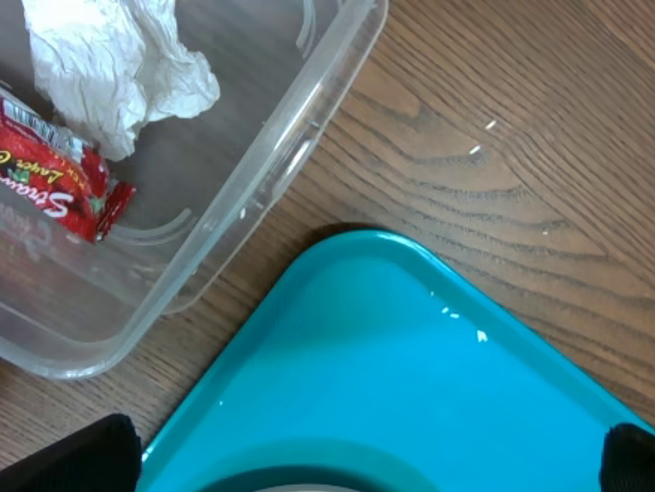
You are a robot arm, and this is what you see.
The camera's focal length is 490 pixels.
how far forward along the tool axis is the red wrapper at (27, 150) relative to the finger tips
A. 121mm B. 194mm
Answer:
A
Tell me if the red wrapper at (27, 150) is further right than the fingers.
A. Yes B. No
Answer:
B
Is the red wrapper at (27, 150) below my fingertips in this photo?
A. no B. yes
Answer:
A
